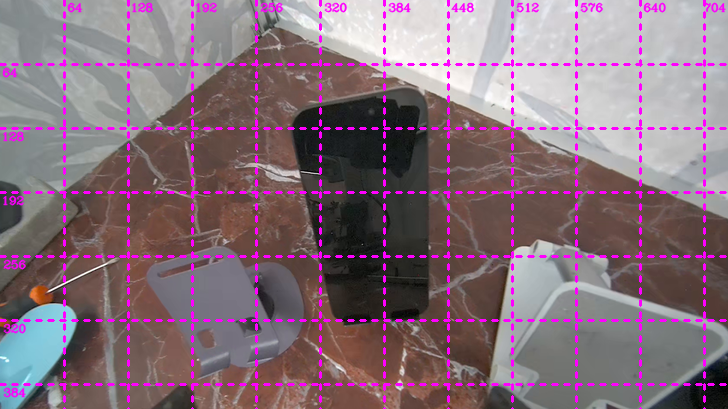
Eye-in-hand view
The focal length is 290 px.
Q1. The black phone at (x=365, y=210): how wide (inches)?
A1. about 2.8 inches

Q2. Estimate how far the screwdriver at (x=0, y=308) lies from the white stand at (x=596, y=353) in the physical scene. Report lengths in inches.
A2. about 18.9 inches

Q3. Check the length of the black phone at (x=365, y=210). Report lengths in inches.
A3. about 5.8 inches

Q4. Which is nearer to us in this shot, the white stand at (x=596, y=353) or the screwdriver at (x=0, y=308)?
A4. the white stand

